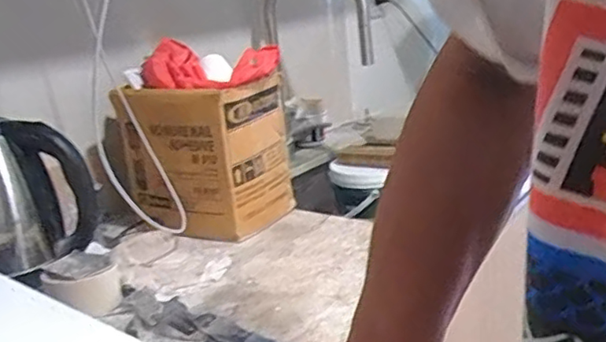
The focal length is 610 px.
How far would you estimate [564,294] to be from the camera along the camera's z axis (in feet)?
0.754

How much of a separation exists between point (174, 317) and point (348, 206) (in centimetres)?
53.0

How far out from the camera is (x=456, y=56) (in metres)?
0.355

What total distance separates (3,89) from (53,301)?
40.3 cm

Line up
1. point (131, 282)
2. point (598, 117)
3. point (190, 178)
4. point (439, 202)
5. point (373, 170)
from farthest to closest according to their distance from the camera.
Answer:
1. point (373, 170)
2. point (190, 178)
3. point (131, 282)
4. point (439, 202)
5. point (598, 117)

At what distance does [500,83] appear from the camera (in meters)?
0.341

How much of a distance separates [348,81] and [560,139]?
1.471 metres

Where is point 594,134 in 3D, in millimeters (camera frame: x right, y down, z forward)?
(101, -13, 211)

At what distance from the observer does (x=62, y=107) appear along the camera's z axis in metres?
1.016

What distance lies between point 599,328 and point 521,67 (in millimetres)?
131

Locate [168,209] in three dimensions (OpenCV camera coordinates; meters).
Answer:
(-0.213, 0.060, 0.964)

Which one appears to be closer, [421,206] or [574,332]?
[574,332]

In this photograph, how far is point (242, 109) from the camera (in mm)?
887

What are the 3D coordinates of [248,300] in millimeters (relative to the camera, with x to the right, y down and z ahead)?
(-67, 159, 748)

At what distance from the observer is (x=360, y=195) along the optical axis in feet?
3.875

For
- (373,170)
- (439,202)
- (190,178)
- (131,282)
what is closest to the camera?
(439,202)

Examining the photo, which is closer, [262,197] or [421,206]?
[421,206]

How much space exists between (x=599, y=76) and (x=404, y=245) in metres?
0.162

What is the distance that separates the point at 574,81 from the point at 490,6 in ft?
0.321

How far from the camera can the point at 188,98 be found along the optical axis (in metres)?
0.874

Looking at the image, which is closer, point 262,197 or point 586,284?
point 586,284

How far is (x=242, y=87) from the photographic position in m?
0.879

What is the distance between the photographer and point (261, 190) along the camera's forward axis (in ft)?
3.110
